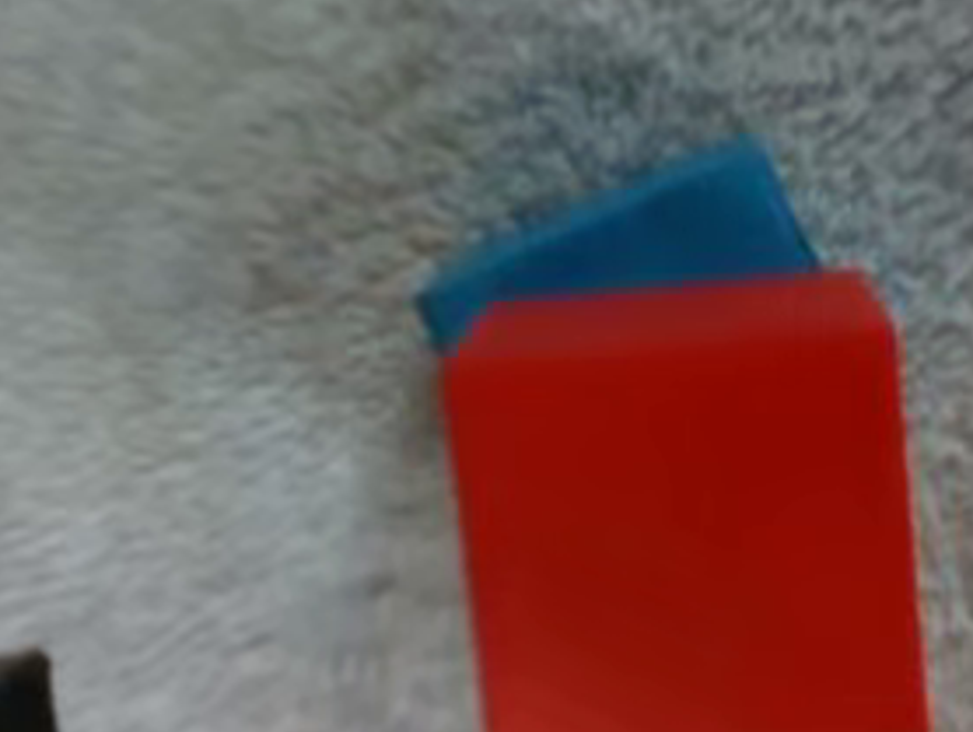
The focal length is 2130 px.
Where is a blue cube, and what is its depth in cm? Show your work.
Position in the image: (624, 246)
Endpoints: (430, 281), (785, 201)
Span in the image = sqrt((785 - 430)^2 + (281 - 201)^2) = 364 px
Real span: about 3.5 cm
Distance from the camera = focal length * real span / span in the image = 2130 * 3.5 / 364 = 20.5 cm
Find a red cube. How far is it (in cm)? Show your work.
Position in the image: (691, 523)
Endpoints: (467, 549), (906, 508)
Span in the image = sqrt((906 - 467)^2 + (549 - 508)^2) = 441 px
Real span: about 3.6 cm
Distance from the camera = focal length * real span / span in the image = 2130 * 3.6 / 441 = 17.4 cm
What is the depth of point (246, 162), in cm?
24.0
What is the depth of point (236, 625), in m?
0.247
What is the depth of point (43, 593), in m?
0.248
